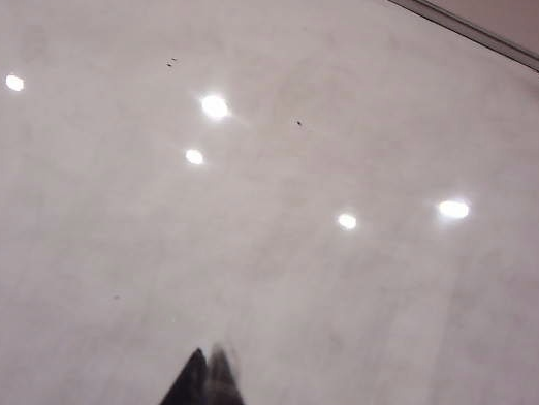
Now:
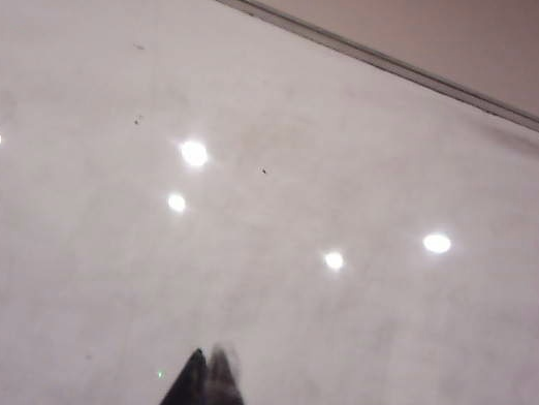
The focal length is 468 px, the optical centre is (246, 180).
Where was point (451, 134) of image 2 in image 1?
[497, 94]
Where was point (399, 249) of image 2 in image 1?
[431, 211]
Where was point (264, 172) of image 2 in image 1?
[298, 123]
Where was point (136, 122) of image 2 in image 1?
[169, 65]
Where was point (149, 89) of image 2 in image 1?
[182, 31]
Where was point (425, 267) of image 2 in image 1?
[458, 230]
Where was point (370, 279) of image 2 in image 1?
[399, 240]
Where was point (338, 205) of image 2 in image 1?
[371, 162]
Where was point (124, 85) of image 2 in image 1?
[157, 26]
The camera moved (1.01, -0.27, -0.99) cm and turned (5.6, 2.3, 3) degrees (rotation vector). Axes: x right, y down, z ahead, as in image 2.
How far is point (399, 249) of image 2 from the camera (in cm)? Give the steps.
In image 1: (431, 211)
Lens distortion: small
With the camera's turn undone = (431, 211) rotated by (-5.6, -2.3, -3) degrees = (414, 247)
Disparity in x = 414 − 399 = 15 px
Pixels from centre = 414 − 246 = 168 px
Depth = (focal length × move right − pixels from centre × move ahead) / disparity = (468 × 1.01 − 168 × (-0.99)) / 15 = (472.68 − (-166.32)) / 15 = 639 / 15 = 42.6 cm
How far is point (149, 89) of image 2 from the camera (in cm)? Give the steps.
In image 1: (182, 31)
Lens distortion: small
With the camera's turn undone = (182, 31) rotated by (-5.6, -2.3, -3) degrees = (158, 83)
Disparity in x = 158 − 149 = 9 px, too small to triangulate
Depth by eye ≈ 41.1 cm
